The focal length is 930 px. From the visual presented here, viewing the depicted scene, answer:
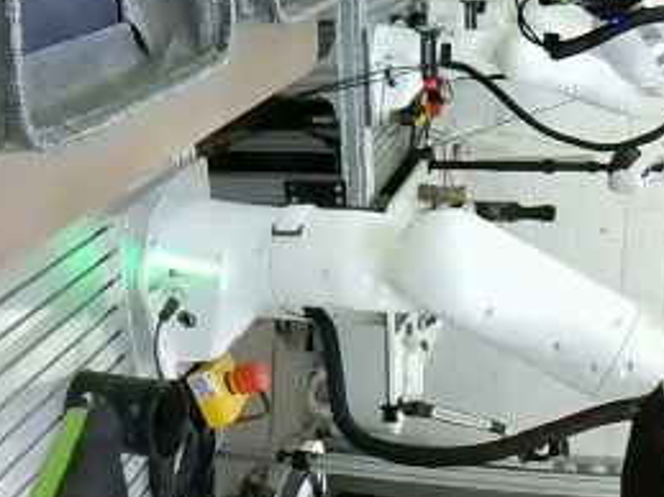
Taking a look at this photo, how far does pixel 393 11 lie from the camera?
7.673 ft

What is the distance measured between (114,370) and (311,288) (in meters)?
0.230

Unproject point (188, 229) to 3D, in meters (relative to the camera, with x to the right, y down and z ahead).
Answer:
(-0.157, -0.020, 1.009)

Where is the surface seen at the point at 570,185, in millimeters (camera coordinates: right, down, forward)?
(978, -250, 3725)

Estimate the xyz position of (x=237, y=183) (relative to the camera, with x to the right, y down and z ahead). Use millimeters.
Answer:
(-224, -153, 2191)

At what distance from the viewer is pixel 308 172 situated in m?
2.153

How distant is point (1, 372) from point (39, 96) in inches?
12.69

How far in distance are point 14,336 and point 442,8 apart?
191.4 centimetres

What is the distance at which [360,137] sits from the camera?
2.100m

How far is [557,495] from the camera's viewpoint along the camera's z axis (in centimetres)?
348.1

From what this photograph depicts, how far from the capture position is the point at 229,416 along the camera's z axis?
1.137 metres

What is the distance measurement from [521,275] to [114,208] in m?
0.421

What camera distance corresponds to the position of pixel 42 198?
0.576m

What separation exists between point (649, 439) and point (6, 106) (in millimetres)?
359

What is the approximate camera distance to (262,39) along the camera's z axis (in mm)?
943

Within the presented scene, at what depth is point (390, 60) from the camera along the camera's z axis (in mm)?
2104

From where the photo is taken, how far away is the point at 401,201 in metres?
2.275

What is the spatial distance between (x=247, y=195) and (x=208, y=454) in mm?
1089
